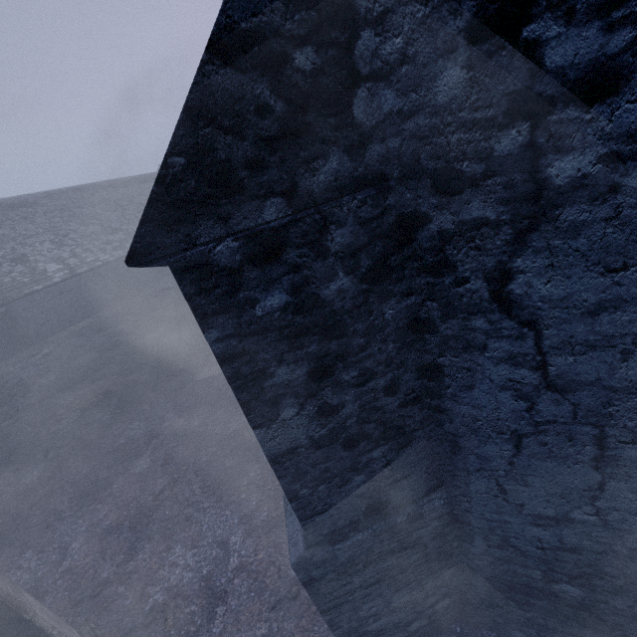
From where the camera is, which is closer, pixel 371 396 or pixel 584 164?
pixel 584 164

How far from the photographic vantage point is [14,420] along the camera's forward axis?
36.9ft

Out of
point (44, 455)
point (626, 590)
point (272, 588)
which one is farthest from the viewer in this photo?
point (44, 455)

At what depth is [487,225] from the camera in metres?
1.55

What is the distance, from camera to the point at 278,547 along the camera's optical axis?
4.89 metres

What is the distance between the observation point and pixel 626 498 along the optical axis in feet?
6.53

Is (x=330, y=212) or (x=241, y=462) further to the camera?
(x=241, y=462)

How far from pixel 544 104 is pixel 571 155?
0.23 metres

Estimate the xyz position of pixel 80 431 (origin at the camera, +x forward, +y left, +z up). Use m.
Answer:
(9.42, 7.05, -3.34)

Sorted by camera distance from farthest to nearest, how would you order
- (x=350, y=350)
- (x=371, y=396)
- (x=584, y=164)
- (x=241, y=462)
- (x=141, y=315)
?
1. (x=141, y=315)
2. (x=241, y=462)
3. (x=371, y=396)
4. (x=350, y=350)
5. (x=584, y=164)

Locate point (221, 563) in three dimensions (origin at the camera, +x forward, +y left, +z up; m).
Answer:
(4.92, 1.50, -3.79)

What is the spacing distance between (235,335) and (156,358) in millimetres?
12491

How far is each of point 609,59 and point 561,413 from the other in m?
1.71

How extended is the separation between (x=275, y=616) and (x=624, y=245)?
536 cm

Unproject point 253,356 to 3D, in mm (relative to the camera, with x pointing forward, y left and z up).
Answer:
(1798, 368, -216)

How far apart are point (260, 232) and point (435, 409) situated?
66.1 inches

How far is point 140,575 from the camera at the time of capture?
16.7 feet

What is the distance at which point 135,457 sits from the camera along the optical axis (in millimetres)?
7695

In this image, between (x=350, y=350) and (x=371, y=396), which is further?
(x=371, y=396)

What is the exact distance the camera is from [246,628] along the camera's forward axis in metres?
4.11

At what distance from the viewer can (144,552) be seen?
17.8 feet

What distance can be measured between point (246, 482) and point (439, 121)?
6511 millimetres

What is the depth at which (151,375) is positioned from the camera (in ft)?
37.4
